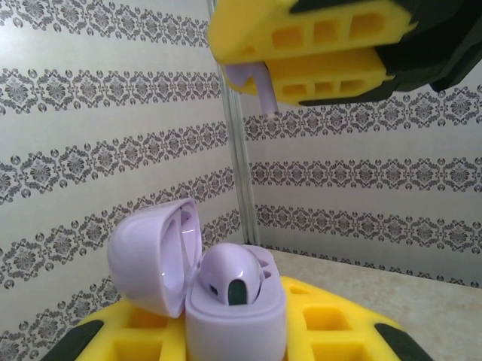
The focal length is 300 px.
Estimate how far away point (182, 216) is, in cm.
8.3
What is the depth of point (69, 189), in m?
0.539
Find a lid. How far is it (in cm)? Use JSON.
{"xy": [154, 250], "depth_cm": 5.8}
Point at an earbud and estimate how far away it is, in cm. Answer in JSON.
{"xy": [231, 276], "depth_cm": 5.9}
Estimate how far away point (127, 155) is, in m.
0.628
